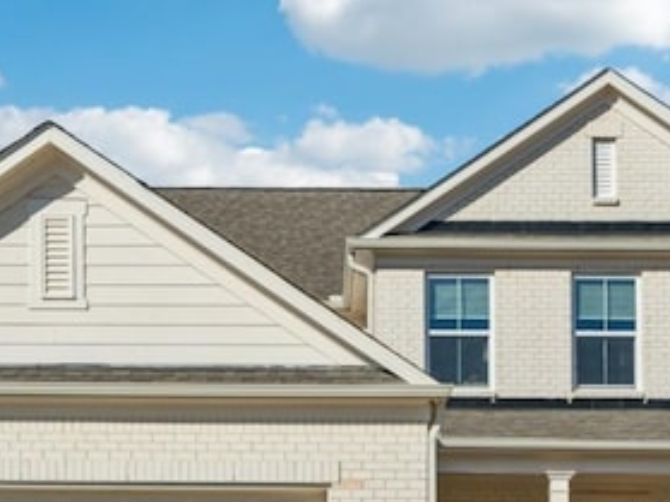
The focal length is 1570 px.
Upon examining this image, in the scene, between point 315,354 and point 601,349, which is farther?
point 601,349

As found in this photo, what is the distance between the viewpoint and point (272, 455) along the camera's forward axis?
622 inches

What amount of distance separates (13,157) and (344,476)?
15.3 ft

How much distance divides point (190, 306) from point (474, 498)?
21.4 feet

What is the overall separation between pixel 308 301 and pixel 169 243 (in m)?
1.56

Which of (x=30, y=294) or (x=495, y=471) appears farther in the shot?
(x=495, y=471)

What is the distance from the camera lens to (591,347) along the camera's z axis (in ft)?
71.0

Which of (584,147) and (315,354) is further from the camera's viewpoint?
(584,147)

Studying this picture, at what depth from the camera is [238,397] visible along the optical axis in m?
15.7

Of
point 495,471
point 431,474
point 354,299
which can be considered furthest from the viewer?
point 354,299

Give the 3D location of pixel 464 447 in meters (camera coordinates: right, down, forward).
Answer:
(1.60, 2.43, 19.36)

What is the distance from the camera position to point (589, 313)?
21732 millimetres

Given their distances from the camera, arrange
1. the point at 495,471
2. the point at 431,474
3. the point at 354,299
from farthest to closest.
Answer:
1. the point at 354,299
2. the point at 495,471
3. the point at 431,474

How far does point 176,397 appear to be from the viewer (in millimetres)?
15742

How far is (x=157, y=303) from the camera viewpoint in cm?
1627

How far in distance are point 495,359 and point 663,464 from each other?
2920 mm

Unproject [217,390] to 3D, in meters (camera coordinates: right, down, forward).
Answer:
(-1.17, 1.39, 15.62)

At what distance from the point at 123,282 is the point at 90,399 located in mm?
1312

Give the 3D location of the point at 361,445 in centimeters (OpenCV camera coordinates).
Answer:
(27, 196, 1580)

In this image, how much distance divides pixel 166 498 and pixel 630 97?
9.62 m

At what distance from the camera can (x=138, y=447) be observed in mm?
15810

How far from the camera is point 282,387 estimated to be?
1560 centimetres

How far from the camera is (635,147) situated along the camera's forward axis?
72.6 feet
